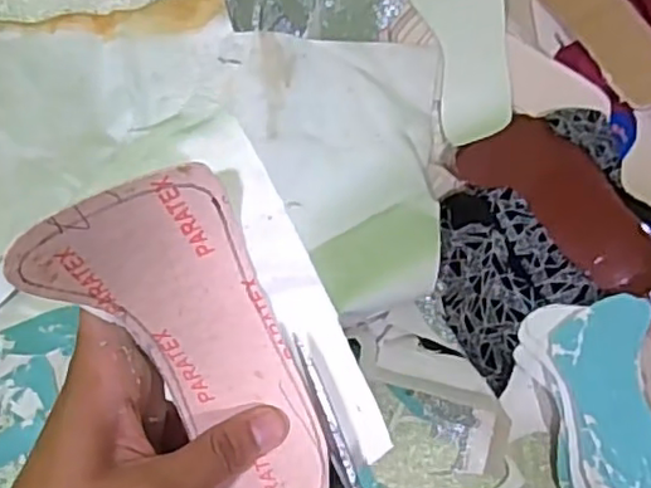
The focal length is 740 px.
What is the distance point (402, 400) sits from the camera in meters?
0.652

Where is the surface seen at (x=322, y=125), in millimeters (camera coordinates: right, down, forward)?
(-6, -102, 685)

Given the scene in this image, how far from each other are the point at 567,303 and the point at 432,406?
0.461 feet

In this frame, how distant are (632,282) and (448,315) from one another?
15.1 cm

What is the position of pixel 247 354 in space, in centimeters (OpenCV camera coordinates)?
(-3.0, 4.2, 28.1)

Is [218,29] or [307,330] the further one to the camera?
[218,29]

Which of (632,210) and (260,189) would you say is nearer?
(260,189)

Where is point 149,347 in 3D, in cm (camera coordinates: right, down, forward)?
(-6.6, 3.9, 27.0)

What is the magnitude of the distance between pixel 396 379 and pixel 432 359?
0.119 feet

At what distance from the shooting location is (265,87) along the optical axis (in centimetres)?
66.9

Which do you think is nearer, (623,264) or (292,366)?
(292,366)

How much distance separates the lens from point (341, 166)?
68.3 cm

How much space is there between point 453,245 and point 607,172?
0.471ft

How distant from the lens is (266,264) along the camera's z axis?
0.902 feet

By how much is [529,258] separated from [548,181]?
0.065 metres

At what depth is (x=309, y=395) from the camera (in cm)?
28.3

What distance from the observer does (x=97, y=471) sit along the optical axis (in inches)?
9.47

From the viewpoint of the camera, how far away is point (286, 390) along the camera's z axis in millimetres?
284

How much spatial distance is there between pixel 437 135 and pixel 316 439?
0.465m

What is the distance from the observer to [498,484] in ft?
2.124

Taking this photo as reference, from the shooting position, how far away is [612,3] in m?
0.735
